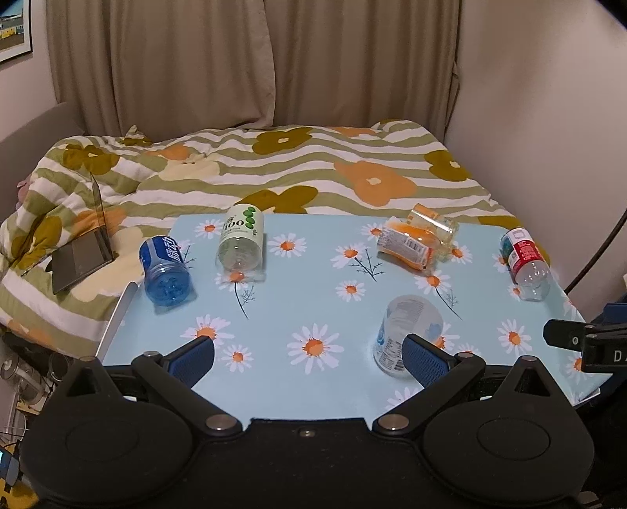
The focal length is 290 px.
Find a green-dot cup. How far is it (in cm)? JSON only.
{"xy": [241, 243], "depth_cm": 38.6}
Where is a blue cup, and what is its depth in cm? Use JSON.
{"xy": [165, 270], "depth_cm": 34.3}
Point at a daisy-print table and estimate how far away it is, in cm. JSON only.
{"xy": [298, 298], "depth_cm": 38.3}
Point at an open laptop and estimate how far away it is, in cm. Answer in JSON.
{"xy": [84, 251], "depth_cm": 70.1}
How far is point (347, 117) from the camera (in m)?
1.35
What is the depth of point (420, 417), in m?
0.06
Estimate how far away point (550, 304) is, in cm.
34.6
